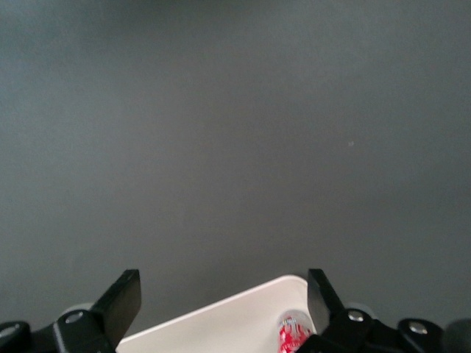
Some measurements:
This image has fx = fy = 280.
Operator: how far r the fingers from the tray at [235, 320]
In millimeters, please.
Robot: 332 millimeters
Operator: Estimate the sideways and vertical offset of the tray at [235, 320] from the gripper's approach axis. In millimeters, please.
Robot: 4 millimeters to the right / 206 millimeters down
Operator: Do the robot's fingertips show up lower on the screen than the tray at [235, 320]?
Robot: no
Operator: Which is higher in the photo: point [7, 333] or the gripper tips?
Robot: the gripper tips
